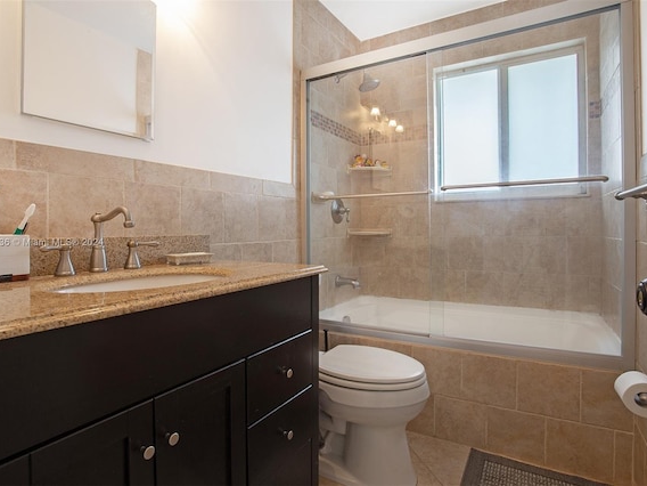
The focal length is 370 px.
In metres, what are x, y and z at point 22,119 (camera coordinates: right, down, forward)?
(-0.85, -0.35, 1.03)

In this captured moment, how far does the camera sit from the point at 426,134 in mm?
2375

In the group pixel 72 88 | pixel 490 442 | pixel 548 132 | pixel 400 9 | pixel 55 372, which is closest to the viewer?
pixel 55 372

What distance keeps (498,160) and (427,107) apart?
551 mm

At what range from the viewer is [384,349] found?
181cm

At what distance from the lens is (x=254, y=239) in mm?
1851

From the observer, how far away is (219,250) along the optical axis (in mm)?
1638

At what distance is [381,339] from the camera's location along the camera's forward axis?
201cm

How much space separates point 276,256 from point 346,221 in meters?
0.78

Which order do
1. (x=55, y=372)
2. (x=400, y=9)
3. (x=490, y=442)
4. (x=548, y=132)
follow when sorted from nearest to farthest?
(x=55, y=372)
(x=490, y=442)
(x=548, y=132)
(x=400, y=9)

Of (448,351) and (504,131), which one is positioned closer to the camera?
(448,351)

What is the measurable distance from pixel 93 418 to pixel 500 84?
2.58m

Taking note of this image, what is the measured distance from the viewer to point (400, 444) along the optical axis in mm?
1492

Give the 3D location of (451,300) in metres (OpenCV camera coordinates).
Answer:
(0.81, 0.36, 2.30)

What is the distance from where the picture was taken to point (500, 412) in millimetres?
1708

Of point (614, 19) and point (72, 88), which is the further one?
point (614, 19)

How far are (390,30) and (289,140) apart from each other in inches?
54.8

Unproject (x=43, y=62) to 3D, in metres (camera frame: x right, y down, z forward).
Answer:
(-0.81, -0.53, 1.06)

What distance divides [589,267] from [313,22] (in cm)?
221

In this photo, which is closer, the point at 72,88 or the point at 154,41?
the point at 72,88

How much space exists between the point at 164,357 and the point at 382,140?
2296mm

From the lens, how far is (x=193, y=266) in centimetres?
132

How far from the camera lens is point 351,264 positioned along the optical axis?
2.65 meters
